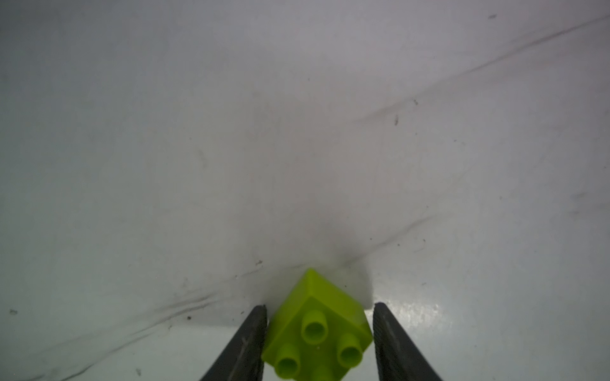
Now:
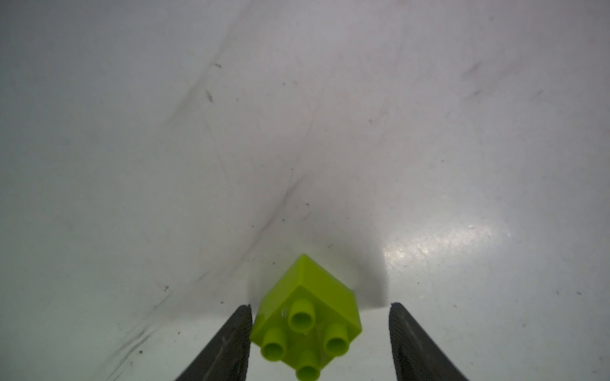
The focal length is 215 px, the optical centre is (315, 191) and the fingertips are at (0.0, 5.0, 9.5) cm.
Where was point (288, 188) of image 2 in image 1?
[416, 220]
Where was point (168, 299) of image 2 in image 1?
[254, 274]
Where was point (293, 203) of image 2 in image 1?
[413, 234]
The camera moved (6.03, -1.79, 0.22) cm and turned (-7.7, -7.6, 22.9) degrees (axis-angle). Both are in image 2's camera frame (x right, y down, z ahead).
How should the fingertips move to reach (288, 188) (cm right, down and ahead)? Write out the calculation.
Same point in image 1: (416, 220)
Lens distortion: small
Without the rotation = (416, 220) rotated by (7.7, 7.6, -22.9) degrees = (451, 142)
Shift in x = 451 - 288 = 163 px
Pixels from centre = 451 - 315 = 136 px
Depth = (focal length * move right - pixels from centre * move ahead) / shift = (215 * 6.03 - 136 * 0.22) / 163 = (1296.45 - 29.92) / 163 = 1266.53 / 163 = 7.8 cm
Right of the camera = (x - centre x) * depth / focal length = (288 - 315) * 7.8 / 215 = -1.0 cm
Down from the camera = (y - centre y) * depth / focal length = (188 - 191) * 7.8 / 215 = -0.1 cm
Offset = (right, down, depth) - fingertips = (-1.0, -0.1, 7.8) - (0.0, 5.0, 9.5) = (-1.0, -5.1, -1.7) cm
Between the fingers? no
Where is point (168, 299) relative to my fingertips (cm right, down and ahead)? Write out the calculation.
Same point in image 1: (254, 274)
Lens distortion: small
Without the rotation = (254, 274) rotated by (7.7, 7.6, -22.9) degrees = (314, 252)
Shift in x = 314 - 168 = 146 px
Pixels from centre = 314 - 315 = -1 px
Depth = (focal length * move right - pixels from centre * move ahead) / shift = (215 * 6.03 - (-1) * 0.22) / 146 = (1296.45 - (-0.22)) / 146 = 1296.67 / 146 = 8.9 cm
Right of the camera ~ -6.1 cm
Down from the camera ~ 4.2 cm
Offset = (right, down, depth) - fingertips = (-6.1, 4.2, 8.9) - (0.0, 5.0, 9.5) = (-6.1, -0.8, -0.6) cm
Between the fingers? no
